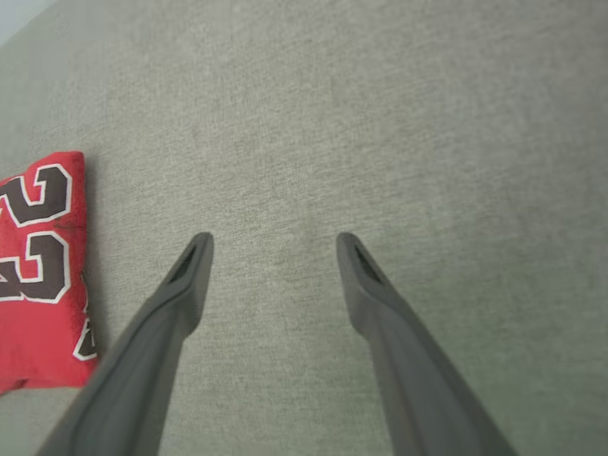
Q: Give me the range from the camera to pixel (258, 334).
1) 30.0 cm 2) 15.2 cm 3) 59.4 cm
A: 2
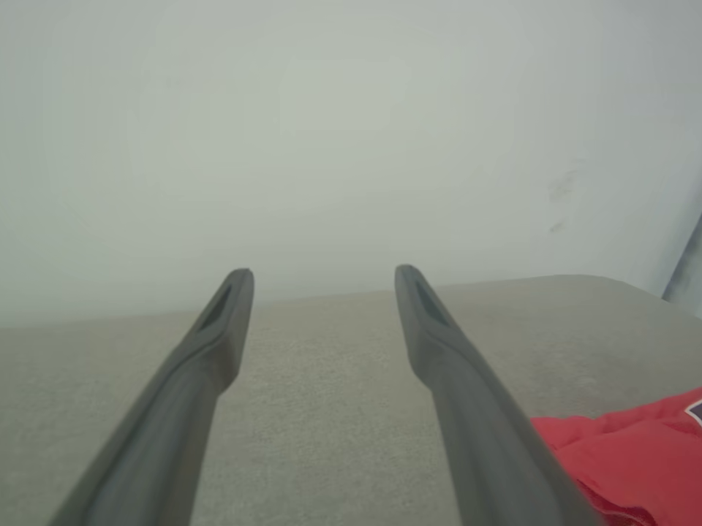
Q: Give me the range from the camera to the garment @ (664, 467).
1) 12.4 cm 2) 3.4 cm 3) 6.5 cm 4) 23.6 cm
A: 4
